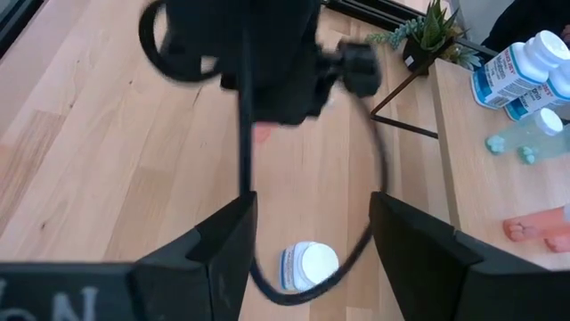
Operator: Give the sideways, vertical and forward/back distances from the fingertips to the white bottle at <515, 71>.
[1] left 24.2 centimetres / up 3.4 centimetres / forward 22.7 centimetres [2] left 24.2 centimetres / down 3.4 centimetres / forward 22.7 centimetres [3] right 24.2 centimetres / up 3.4 centimetres / forward 22.7 centimetres [4] right 24.2 centimetres / down 3.4 centimetres / forward 22.7 centimetres
Robot: [3]
Operator: How much reach is still needed along the approach axis to get level with the white cap at <549, 123>?
[1] 7.9 centimetres [2] 17.0 centimetres [3] 11.6 centimetres [4] 24.9 centimetres
Robot: [2]
Operator: Give the lateral move that would center the gripper on the white cap at <549, 123>.
[1] left 24.3 centimetres [2] right 24.3 centimetres
Robot: [2]
